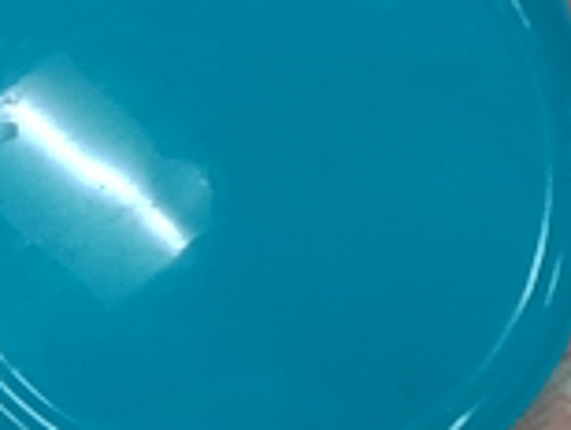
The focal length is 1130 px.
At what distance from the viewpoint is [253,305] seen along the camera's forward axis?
27.3 centimetres

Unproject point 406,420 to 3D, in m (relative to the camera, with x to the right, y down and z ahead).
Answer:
(0.028, 0.049, 0.267)

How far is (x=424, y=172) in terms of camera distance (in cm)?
26.3

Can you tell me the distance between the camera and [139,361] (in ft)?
0.913

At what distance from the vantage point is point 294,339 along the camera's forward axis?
0.891 ft

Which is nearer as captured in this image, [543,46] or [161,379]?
[543,46]

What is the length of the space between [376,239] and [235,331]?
4.1cm

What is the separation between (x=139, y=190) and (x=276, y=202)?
0.034 metres

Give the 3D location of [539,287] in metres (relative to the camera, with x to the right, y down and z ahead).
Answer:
(0.058, 0.017, 0.258)

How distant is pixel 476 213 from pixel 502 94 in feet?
0.091

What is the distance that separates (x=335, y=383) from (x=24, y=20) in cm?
11.5

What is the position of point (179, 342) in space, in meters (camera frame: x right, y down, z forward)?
(-0.026, 0.031, 0.276)

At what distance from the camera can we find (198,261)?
274 millimetres

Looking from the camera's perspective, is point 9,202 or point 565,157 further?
point 9,202

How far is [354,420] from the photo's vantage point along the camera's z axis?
0.886 feet

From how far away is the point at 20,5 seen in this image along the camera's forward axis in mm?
274

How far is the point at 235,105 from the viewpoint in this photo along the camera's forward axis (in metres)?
0.269

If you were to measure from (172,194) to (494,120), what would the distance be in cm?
7.8

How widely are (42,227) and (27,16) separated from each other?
0.168 ft

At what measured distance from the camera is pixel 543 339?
0.258 meters
